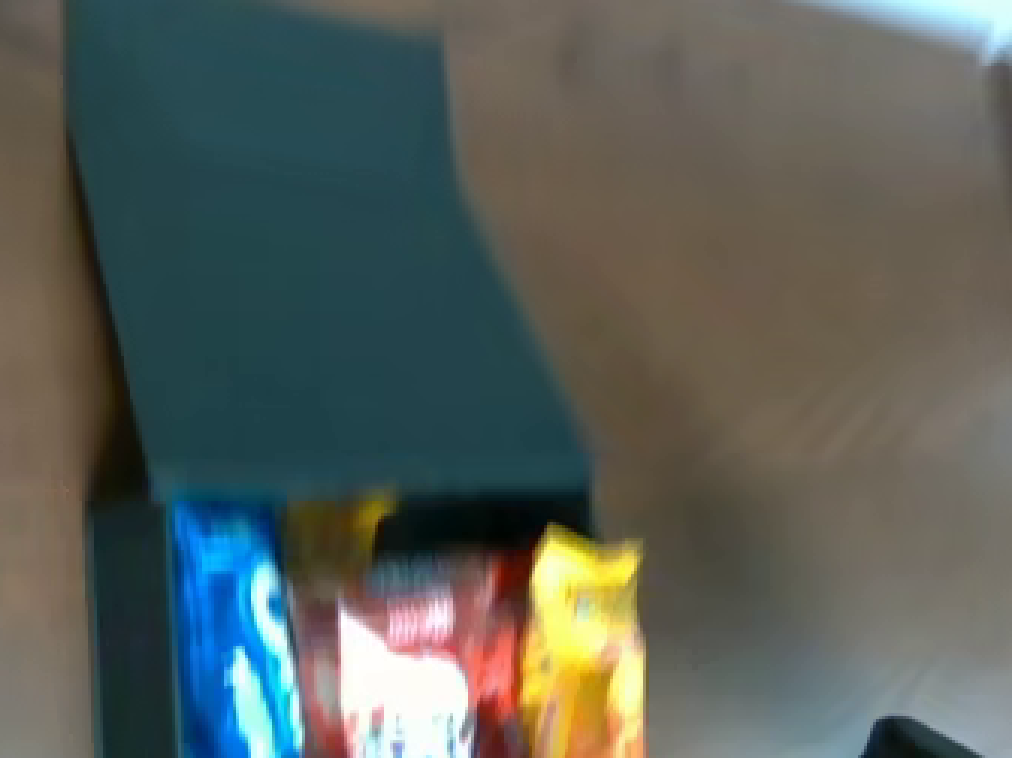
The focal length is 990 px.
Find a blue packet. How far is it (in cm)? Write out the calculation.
Location: (234, 626)
Endpoints: (184, 734), (299, 729)
Apparent size = sqrt((299 - 184)**2 + (734 - 729)**2) = 115 px
Real size ~ 3.7 cm
Depth = focal length * real size / apparent size = 990 * 3.7 / 115 = 31.9 cm
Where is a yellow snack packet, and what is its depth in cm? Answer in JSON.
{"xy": [581, 684], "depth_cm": 37.7}
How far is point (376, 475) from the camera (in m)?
0.367
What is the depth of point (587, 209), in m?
0.575
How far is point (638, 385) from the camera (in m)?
0.576
